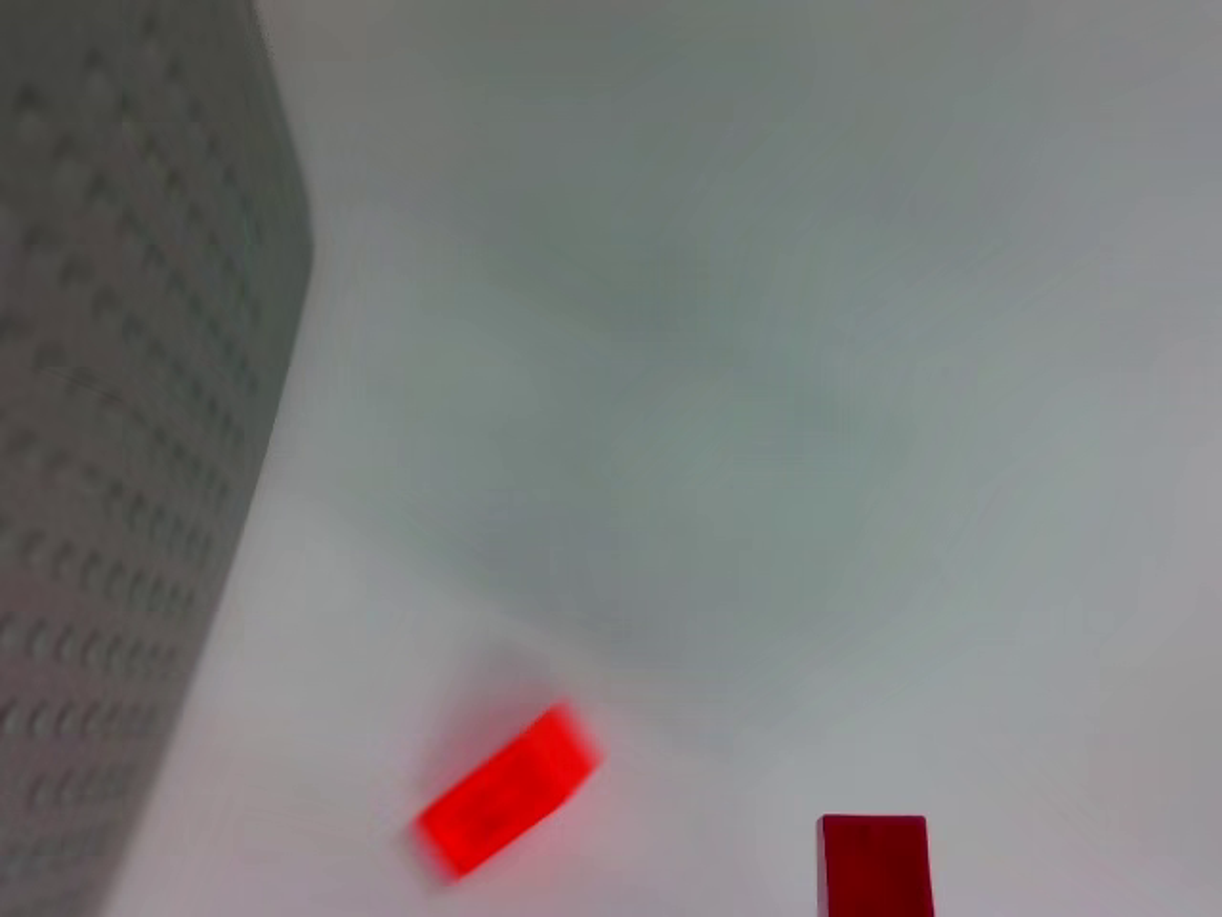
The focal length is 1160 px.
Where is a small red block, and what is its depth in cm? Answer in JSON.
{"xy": [537, 772], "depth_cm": 23.7}
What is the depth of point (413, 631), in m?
0.250
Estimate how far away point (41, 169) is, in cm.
11.8
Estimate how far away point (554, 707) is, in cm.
24.8
